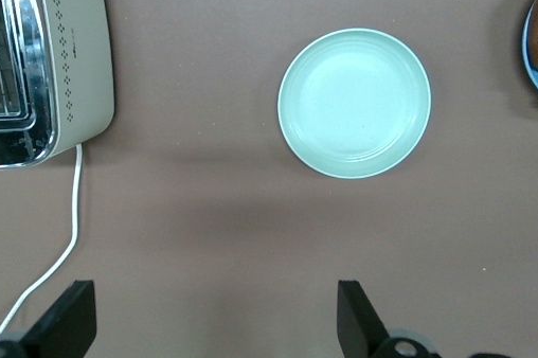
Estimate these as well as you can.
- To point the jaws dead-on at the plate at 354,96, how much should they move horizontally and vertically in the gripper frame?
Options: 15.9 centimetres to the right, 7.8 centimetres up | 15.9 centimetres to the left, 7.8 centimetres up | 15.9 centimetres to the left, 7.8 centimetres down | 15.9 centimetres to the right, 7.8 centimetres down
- 15.9 centimetres to the right, 7.8 centimetres up
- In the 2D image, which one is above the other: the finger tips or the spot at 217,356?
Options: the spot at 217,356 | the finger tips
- the finger tips
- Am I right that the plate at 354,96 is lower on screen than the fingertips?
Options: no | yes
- no
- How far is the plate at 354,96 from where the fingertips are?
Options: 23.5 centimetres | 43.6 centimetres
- 43.6 centimetres
